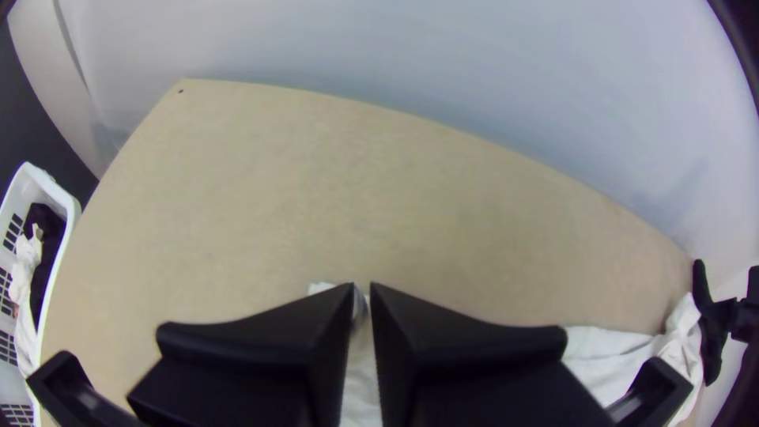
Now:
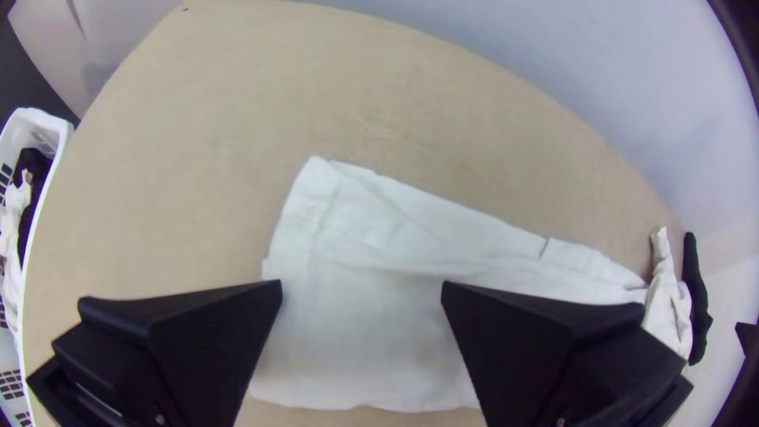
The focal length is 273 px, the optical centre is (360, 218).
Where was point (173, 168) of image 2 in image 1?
[175, 277]
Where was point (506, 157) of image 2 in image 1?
[497, 251]
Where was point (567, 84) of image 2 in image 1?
[563, 146]
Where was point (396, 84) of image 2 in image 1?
[384, 186]
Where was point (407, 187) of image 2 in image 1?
hidden
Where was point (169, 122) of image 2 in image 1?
[169, 228]
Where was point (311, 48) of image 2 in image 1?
[300, 148]
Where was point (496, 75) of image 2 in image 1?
[489, 155]
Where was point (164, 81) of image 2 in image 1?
[162, 178]
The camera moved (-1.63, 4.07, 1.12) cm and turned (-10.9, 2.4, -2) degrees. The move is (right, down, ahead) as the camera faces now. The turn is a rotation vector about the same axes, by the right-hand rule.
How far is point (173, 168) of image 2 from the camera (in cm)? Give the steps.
Match in image 1: (175, 277)
Lens distortion: too large to triangulate
Depth by eye ≈ 15.1 cm
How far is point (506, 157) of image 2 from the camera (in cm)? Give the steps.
Match in image 1: (497, 251)
Lens distortion: too large to triangulate
Depth by eye ≈ 19.3 cm
